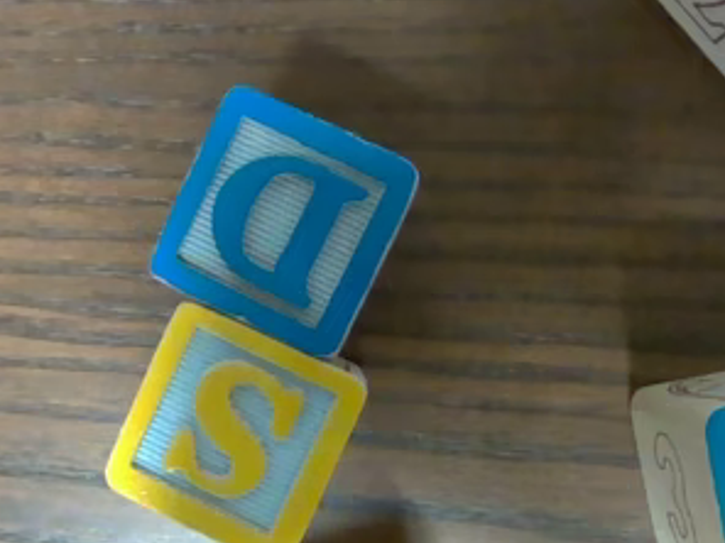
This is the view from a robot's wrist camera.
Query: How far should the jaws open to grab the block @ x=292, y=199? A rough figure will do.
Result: 3 cm
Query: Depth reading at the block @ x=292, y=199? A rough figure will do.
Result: 11 cm
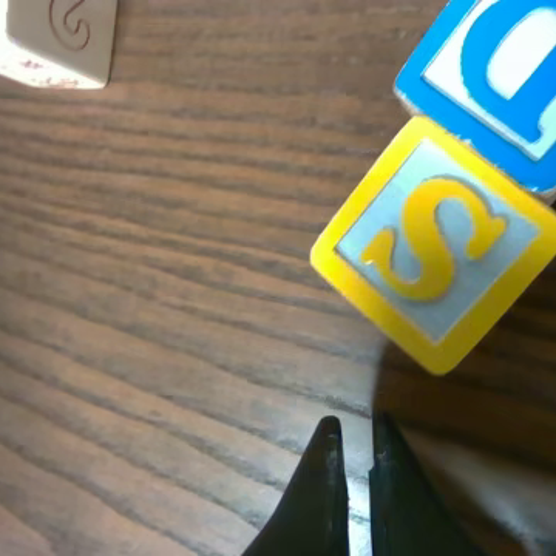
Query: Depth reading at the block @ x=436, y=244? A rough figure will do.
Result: 8 cm
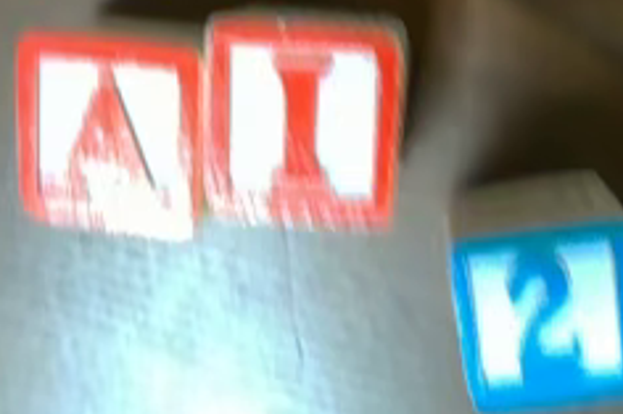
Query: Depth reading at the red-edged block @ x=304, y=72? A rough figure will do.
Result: 13 cm
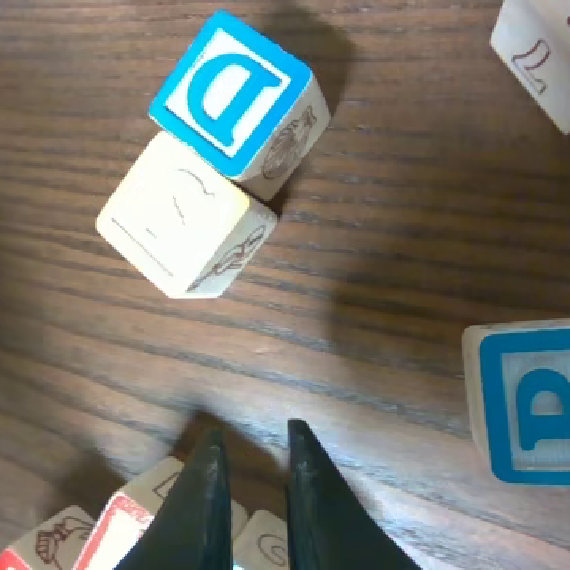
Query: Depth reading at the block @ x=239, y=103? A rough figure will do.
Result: 12 cm
